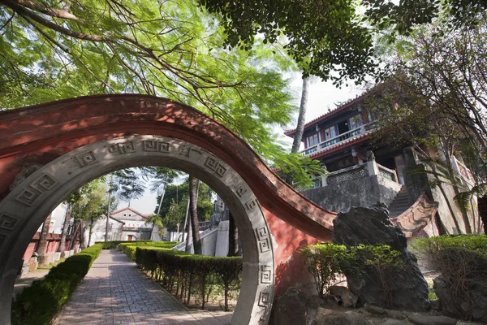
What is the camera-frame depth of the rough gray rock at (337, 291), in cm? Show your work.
Edges: (329, 287), (345, 291)
Physical size across the view ≈ 26.6 cm
Size in pixels = √((345 − 329)² + (291 − 287)²) = 16 px
Focal length ≈ 250 px
Depth = focal length × physical size ÷ size in pixels = 250 × 26.6 ÷ 16 = 415.6 cm
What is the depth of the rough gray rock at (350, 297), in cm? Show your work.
Edges: (347, 288), (347, 307)
Physical size across the view ≈ 28.7 cm
Size in pixels = 307 − 288 = 19 px
Depth = focal length × physical size ÷ size in pixels = 250 × 28.7 ÷ 19 = 377.6 cm
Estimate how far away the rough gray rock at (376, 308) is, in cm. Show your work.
Edges: (363, 307), (386, 312)
Physical size across the view ≈ 32.0 cm
Size in pixels = √((386 − 363)² + (312 − 307)²) = 24 px
Depth = focal length × physical size ÷ size in pixels = 250 × 32.0 ÷ 24 = 333.3 cm
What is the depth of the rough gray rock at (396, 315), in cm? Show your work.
Edges: (386, 314), (405, 316)
Physical size across the view ≈ 25.0 cm
Size in pixels = √((405 − 386)² + (316 − 314)²) = 19 px
Depth = focal length × physical size ÷ size in pixels = 250 × 25.0 ÷ 19 = 328.9 cm
